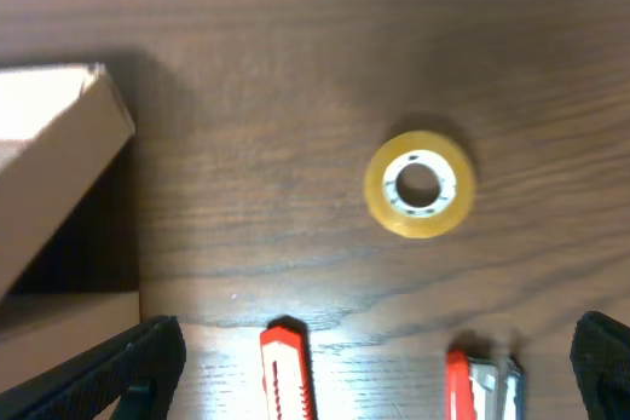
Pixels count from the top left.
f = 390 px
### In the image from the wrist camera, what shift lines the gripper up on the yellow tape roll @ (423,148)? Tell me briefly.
Adjust 2.8 cm right and 1.2 cm up.

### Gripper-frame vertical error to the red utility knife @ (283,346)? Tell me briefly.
Shift 9.5 cm down to line up.

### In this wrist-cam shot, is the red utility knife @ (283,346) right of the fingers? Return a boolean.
False

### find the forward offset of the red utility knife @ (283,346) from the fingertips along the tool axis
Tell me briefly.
9.4 cm ahead.

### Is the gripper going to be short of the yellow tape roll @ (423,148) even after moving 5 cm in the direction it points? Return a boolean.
True

